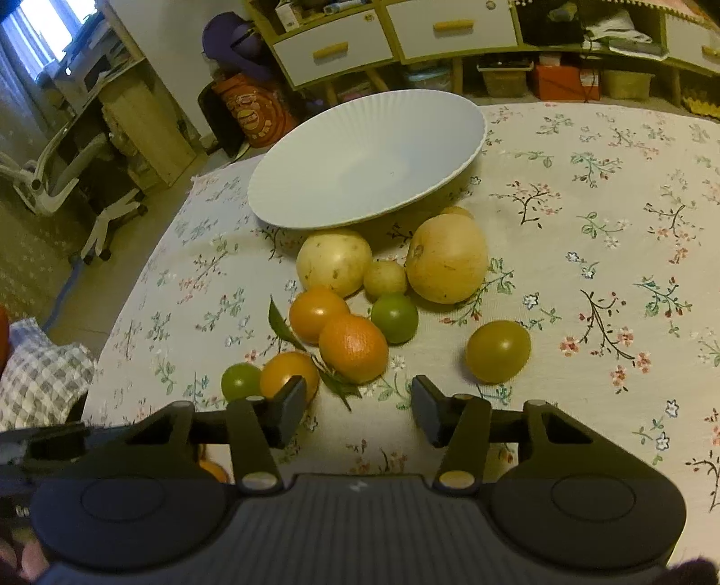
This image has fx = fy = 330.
In the actual world, the spot at (178,417) is how far from the spot at (133,96) (cm)?
My estimate is 189 centimetres.
Which would the camera see as farther away: the spot at (303,498) or the spot at (178,417)?
The spot at (178,417) is more distant.
I'd like to know which is nearer the camera: the spot at (439,105) or the spot at (133,96).
The spot at (439,105), I think.
At what distance from the camera does the spot at (567,60) appear (cm)?
That's 68 centimetres.
